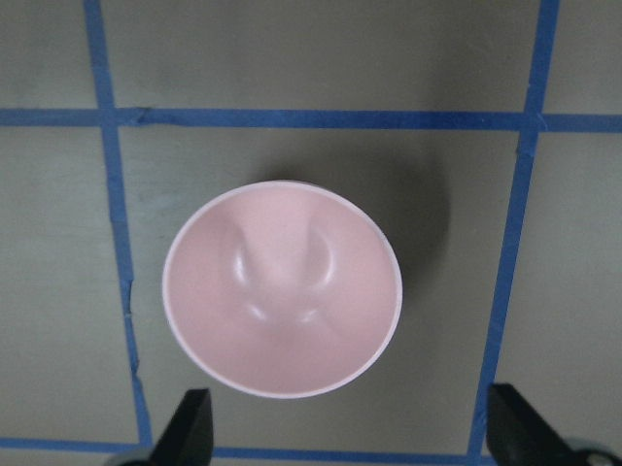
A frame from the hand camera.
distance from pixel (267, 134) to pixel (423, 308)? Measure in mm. Approx. 143 mm.
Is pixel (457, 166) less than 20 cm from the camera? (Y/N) N.
